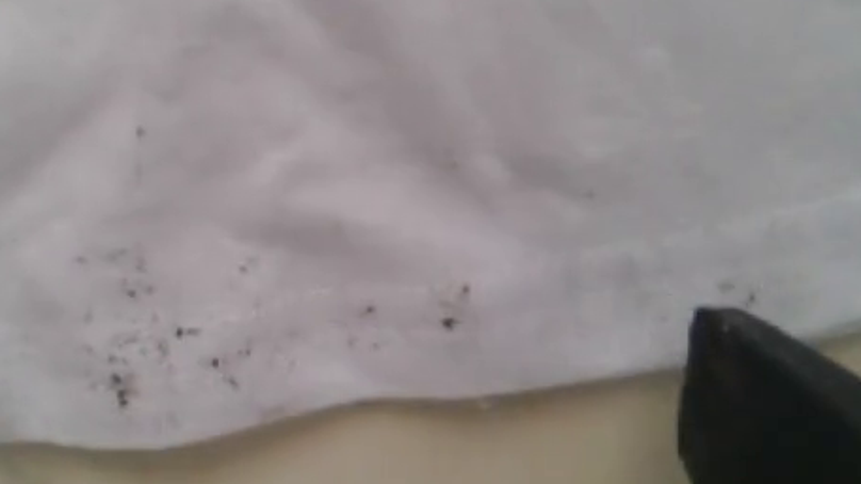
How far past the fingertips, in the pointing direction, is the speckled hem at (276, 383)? 1.3 cm.
